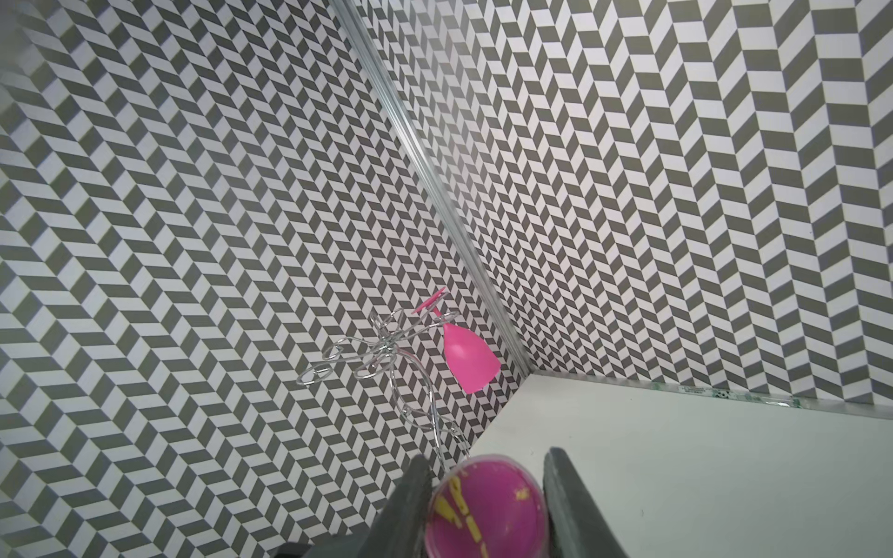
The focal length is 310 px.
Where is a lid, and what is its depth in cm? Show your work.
Location: (482, 519)
Opposite edges: (429, 506), (545, 506)
Apparent size = 545 − 429 = 116 px
Actual size ≈ 3.1 cm
Distance from the camera = focal length × actual size / apparent size = 310 × 3.1 / 116 = 8.3 cm
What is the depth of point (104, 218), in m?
0.435
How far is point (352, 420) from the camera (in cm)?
60.9
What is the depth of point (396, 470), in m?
0.649
